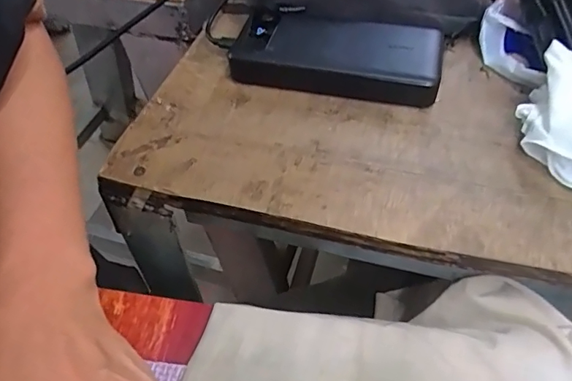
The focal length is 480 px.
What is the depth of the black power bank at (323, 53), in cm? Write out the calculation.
Endpoints: (229, 49), (441, 76)
Physical size: about 16.6 cm
Apparent size = sqrt((441 - 229)^2 + (76 - 49)^2) = 214 px
Distance from the camera = focal length * physical size / apparent size = 480 * 16.6 / 214 = 37.2 cm
